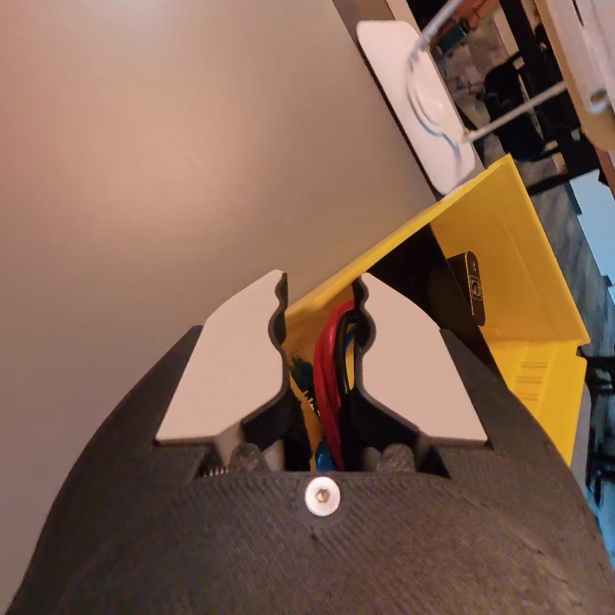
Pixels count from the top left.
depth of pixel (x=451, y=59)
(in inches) 82.9
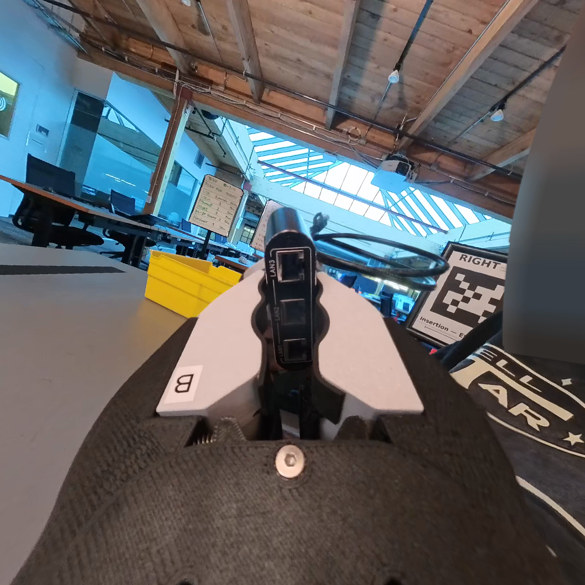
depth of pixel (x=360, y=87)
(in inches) 131.8
